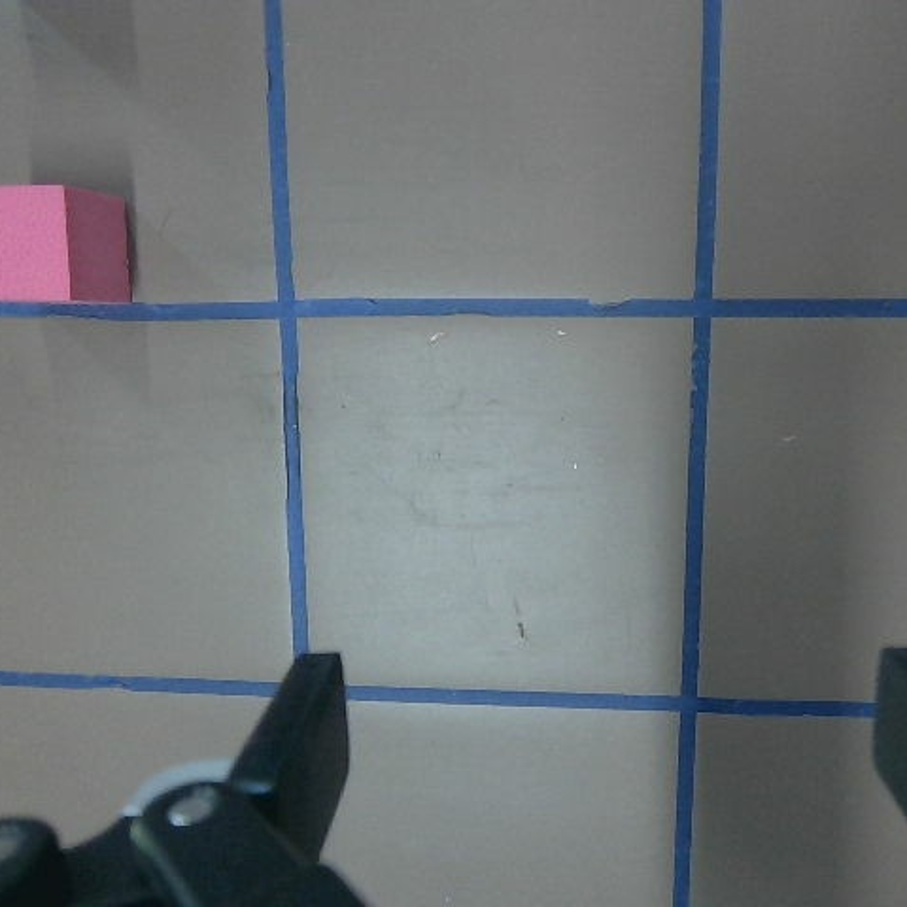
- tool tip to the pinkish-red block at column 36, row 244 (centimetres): 44
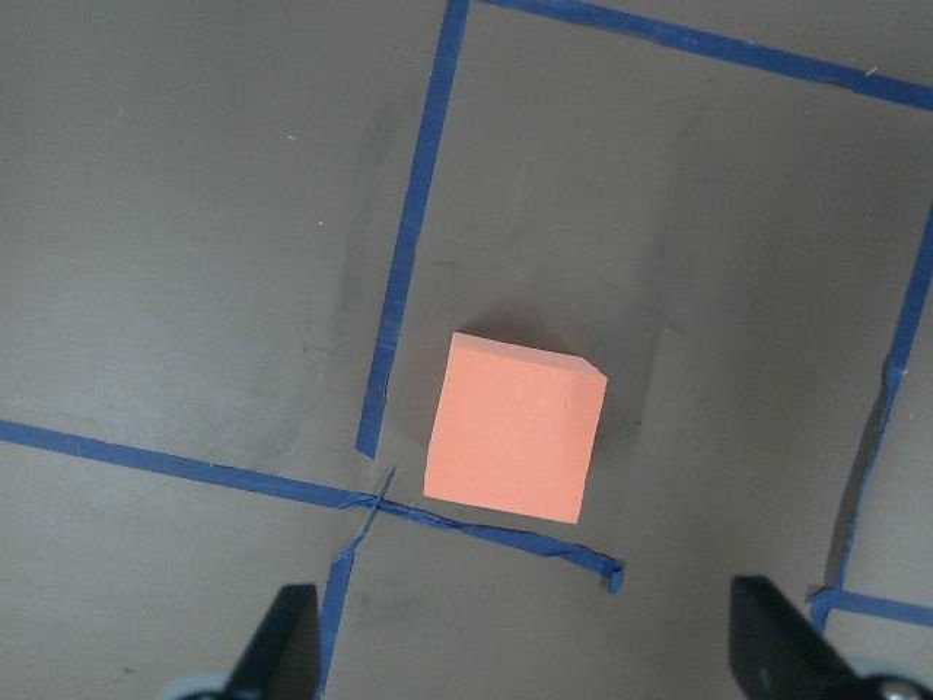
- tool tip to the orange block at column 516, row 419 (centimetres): 10
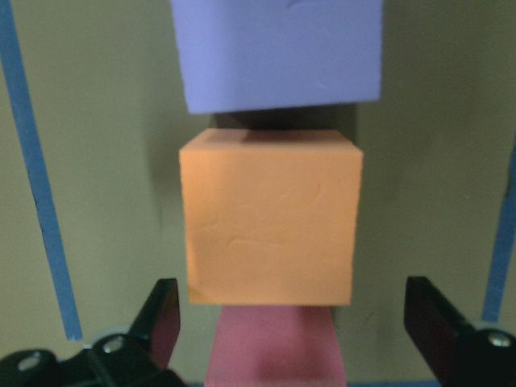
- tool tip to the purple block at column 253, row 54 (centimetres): 9
